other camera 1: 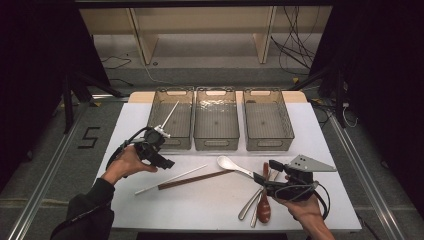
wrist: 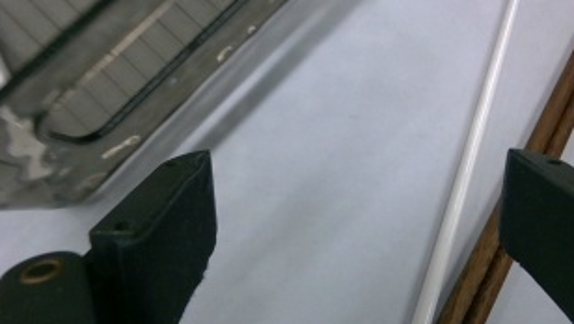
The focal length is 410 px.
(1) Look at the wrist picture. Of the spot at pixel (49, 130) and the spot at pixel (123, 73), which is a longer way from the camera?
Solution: The spot at pixel (123, 73)
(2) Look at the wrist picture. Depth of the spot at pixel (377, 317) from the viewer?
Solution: 6.2 inches
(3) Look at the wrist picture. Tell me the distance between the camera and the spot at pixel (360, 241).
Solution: 6.3 inches
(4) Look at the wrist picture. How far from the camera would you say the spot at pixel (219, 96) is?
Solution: 6.7 inches
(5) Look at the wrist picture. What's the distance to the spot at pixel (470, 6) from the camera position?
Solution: 6.5 inches
